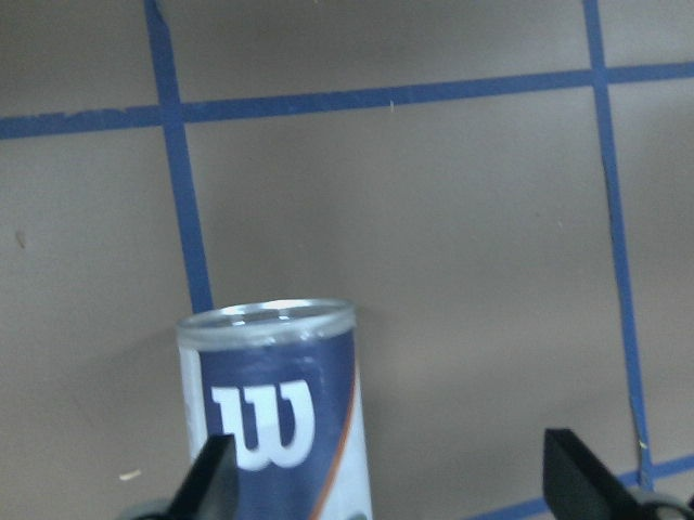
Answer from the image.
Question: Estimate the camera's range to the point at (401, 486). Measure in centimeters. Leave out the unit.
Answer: 27.2

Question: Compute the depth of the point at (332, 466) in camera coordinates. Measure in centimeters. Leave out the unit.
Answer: 22.3

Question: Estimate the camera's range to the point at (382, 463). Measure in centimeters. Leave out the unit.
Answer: 26.9

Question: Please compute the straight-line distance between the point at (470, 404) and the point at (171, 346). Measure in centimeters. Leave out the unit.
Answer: 16.2

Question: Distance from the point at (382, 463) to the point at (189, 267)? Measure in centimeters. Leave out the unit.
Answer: 14.4

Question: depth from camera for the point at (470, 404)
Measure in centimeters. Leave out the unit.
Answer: 28.0

